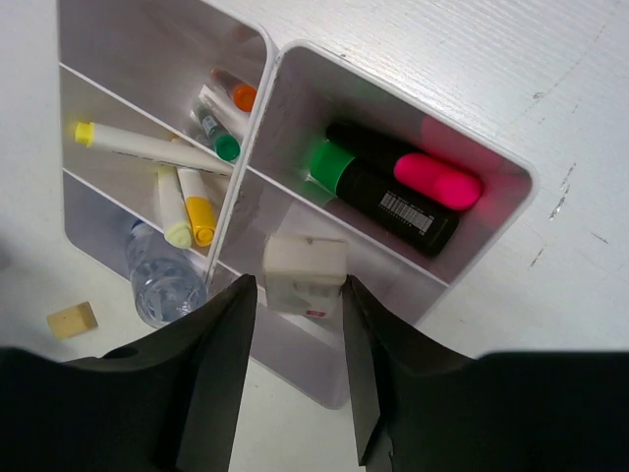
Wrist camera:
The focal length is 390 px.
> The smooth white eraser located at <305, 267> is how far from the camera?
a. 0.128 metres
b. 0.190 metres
a. 0.128 metres
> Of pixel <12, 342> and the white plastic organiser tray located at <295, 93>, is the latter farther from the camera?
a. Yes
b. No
b. No
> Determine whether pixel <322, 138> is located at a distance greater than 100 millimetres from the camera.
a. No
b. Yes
b. Yes
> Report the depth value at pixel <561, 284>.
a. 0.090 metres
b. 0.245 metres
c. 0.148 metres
b. 0.245 metres
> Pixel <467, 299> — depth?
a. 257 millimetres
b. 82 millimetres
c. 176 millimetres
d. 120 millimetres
a. 257 millimetres
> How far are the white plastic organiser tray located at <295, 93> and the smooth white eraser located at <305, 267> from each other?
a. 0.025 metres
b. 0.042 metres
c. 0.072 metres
c. 0.072 metres
